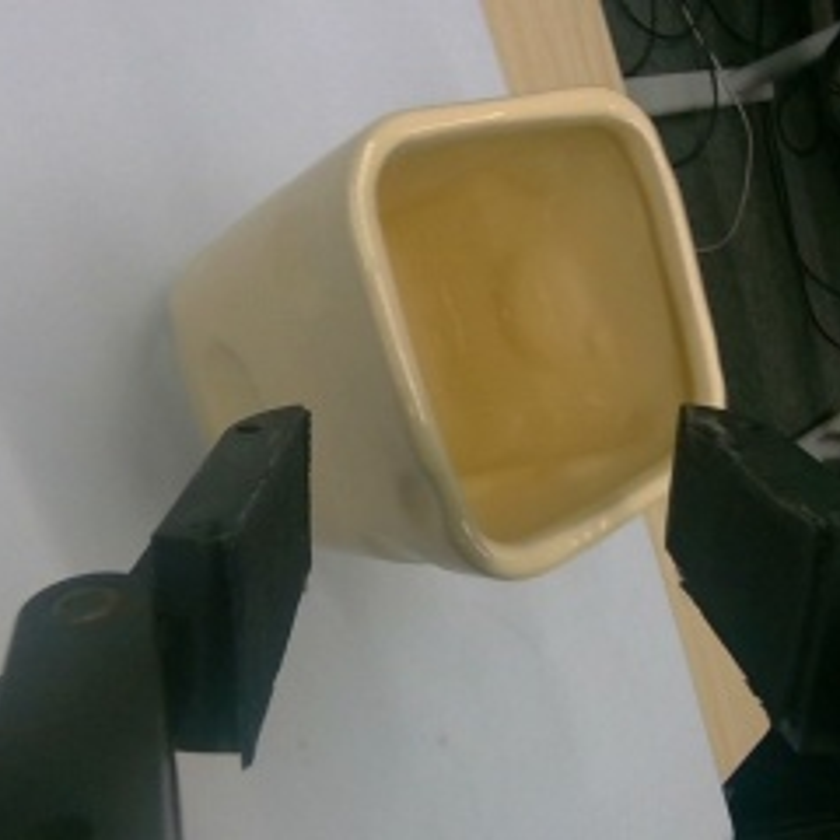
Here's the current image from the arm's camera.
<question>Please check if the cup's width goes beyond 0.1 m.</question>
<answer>No</answer>
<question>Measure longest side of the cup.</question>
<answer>around 0.119 m</answer>
